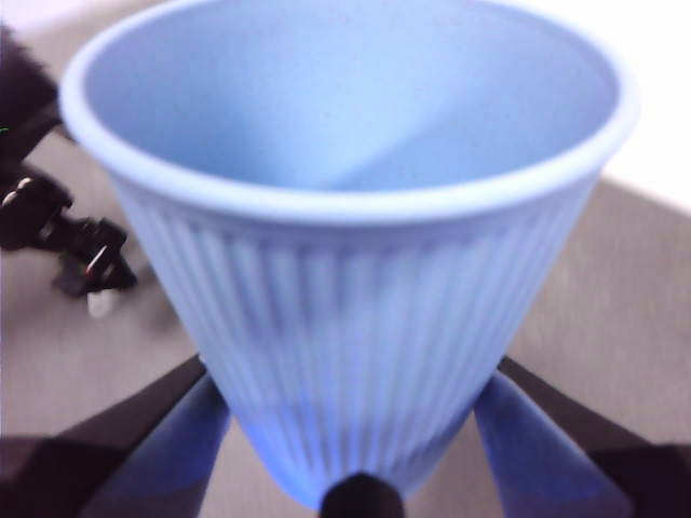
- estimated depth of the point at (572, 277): 22.6 inches.
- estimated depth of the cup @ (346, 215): 1.8 inches.
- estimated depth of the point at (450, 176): 4.1 inches.
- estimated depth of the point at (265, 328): 2.4 inches.
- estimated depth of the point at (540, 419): 3.3 inches.
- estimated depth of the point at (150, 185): 2.0 inches.
